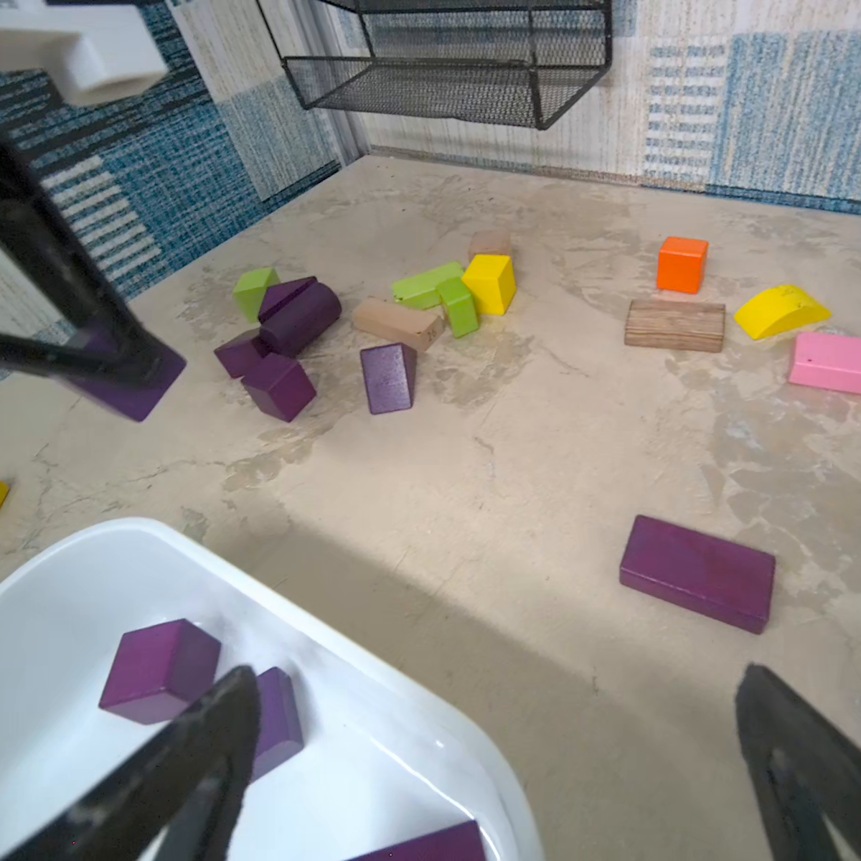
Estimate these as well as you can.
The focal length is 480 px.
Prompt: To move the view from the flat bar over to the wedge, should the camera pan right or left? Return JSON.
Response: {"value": "left"}

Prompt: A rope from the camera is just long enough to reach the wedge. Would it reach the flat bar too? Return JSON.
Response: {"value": "yes"}

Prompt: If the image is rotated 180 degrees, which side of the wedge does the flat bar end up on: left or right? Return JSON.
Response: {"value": "left"}

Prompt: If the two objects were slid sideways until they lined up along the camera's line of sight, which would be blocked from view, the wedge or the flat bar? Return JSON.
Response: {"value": "the wedge"}

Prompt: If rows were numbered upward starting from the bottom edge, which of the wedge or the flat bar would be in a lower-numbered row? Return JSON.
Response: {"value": "the flat bar"}

